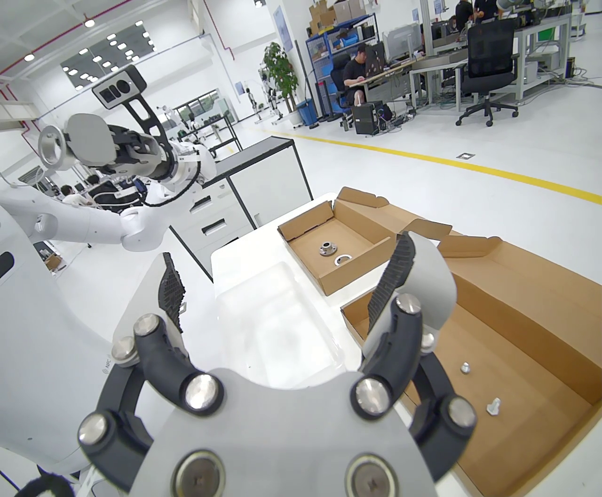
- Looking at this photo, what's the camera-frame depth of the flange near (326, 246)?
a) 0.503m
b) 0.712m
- b
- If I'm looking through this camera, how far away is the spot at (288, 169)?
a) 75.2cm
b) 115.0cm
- b
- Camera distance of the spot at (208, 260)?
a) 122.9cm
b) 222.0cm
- a
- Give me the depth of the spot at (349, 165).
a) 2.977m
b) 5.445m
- a
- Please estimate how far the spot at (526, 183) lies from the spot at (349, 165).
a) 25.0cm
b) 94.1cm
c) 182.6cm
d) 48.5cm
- c
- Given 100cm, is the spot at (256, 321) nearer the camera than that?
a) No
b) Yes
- b
